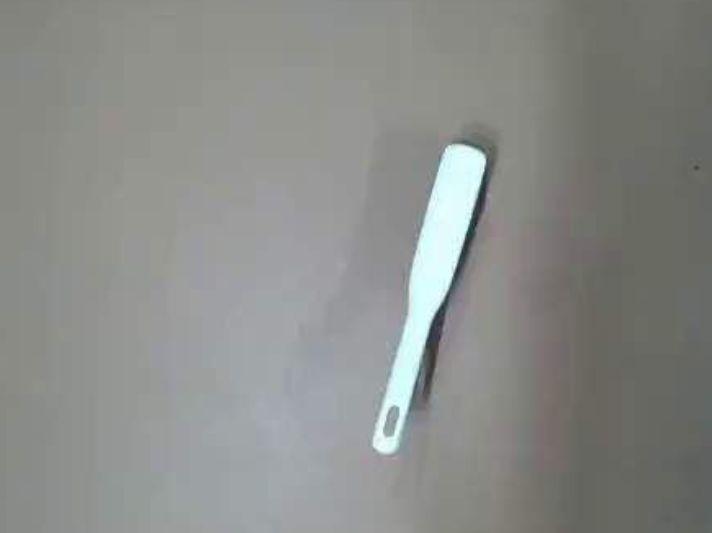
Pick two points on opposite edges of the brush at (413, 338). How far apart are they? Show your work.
Real span ≈ 27.8 cm
Edges: (381, 451), (469, 145)
Apparent span = √((469 - 381)² + (451 - 145)²) = 318 px
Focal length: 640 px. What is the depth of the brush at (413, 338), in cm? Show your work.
Distance from the camera = focal length × real span / apparent span = 640 × 27.8 / 318 = 55.9 cm
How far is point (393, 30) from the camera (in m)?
0.576
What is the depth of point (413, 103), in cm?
58.5
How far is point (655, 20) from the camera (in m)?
0.568
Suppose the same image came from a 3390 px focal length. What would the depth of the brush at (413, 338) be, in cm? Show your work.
Distance from the camera = focal length × real span / apparent span = 3390 × 27.8 / 318 = 296.4 cm
